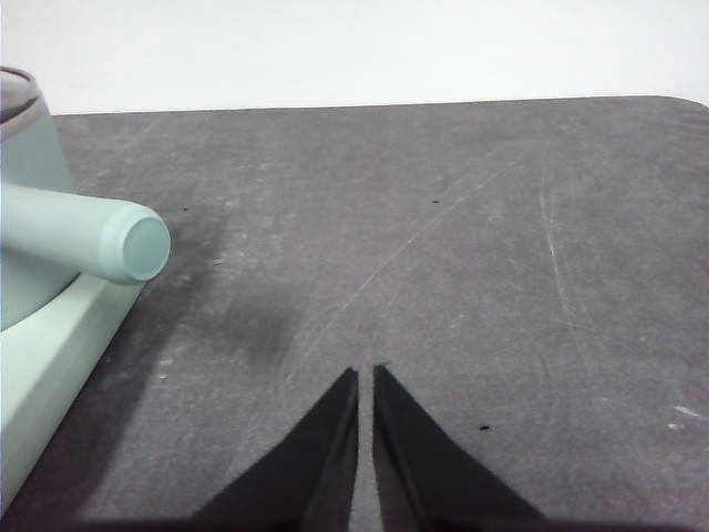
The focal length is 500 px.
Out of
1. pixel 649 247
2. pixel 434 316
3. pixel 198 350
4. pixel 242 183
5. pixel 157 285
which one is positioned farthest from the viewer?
pixel 242 183

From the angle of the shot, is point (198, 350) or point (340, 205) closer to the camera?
point (198, 350)

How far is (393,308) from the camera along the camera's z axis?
1.072ft

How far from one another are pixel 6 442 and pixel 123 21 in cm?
59.8

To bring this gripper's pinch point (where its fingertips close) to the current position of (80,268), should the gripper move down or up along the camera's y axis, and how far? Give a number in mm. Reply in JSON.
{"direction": "up", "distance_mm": 28}

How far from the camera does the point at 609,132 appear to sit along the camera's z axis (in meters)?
0.575

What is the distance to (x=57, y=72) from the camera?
0.660 metres

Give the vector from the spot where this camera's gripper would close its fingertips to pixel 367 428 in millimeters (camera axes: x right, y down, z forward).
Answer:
(1, 53, 128)

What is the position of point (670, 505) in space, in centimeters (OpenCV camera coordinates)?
(13.2, 10.4, 21.5)

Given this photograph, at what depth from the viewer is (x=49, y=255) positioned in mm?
198

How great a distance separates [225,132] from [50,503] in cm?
47.3

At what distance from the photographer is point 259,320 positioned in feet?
1.050

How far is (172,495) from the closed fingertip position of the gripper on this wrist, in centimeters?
15.1

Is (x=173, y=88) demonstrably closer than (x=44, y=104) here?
No

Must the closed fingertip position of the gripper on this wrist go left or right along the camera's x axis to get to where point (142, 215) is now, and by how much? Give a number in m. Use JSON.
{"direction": "left", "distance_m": 0.084}

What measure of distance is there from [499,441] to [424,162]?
33.8 cm

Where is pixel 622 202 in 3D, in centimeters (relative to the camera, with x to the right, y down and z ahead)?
(22.5, -5.4, 43.7)

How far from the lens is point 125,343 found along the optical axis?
30.5 cm

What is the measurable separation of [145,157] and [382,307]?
0.363m

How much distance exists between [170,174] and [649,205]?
1.481 ft

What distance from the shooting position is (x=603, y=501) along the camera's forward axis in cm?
21.8

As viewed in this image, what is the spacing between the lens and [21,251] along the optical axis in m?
0.209

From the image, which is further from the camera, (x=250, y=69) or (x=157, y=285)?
(x=250, y=69)

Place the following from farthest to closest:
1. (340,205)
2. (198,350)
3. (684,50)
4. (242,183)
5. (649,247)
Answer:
(684,50), (242,183), (340,205), (649,247), (198,350)

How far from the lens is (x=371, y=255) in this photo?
38.0 cm

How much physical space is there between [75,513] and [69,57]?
629 millimetres

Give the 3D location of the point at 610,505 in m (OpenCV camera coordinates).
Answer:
(0.107, 0.104, 0.216)
